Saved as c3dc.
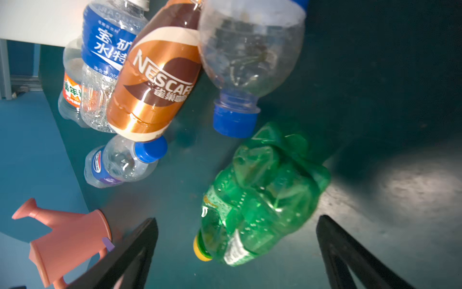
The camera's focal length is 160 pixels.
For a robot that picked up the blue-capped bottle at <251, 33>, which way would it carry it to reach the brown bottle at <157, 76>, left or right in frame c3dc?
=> left
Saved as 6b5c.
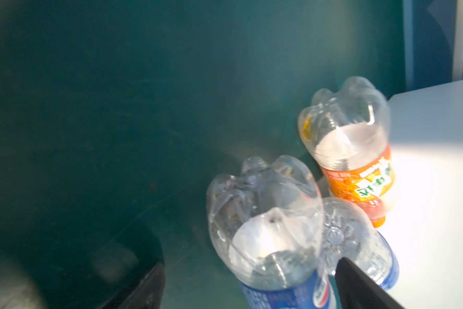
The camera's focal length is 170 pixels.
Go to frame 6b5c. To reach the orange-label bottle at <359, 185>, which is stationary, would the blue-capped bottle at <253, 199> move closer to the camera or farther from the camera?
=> farther
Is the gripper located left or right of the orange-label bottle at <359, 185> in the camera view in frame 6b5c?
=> left
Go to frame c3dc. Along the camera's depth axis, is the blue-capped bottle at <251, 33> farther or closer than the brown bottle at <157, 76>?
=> closer
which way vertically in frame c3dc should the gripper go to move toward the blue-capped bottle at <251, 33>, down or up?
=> up
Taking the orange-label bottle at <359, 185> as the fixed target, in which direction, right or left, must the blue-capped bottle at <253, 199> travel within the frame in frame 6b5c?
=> right
